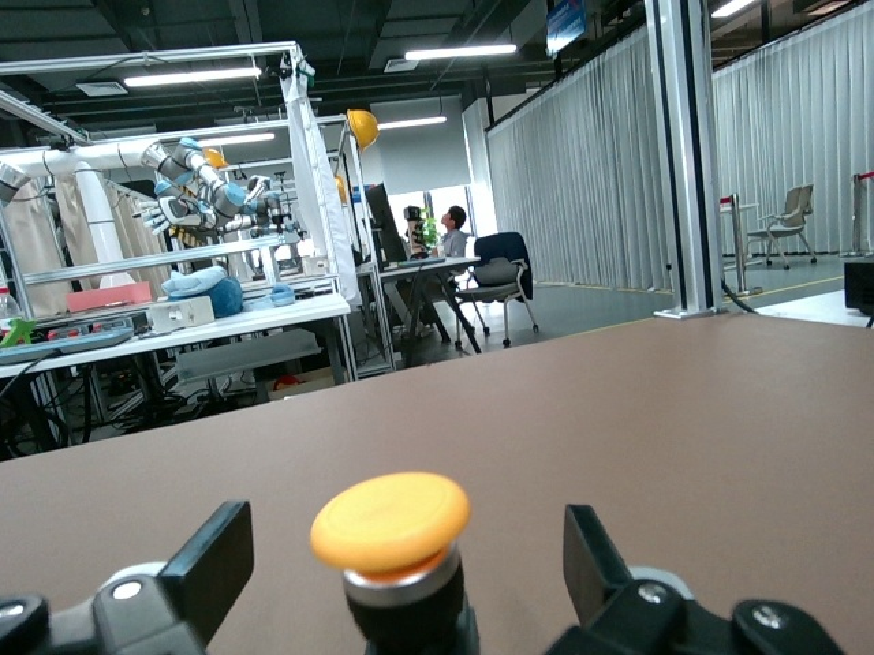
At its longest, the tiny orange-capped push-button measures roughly 36 millimeters.
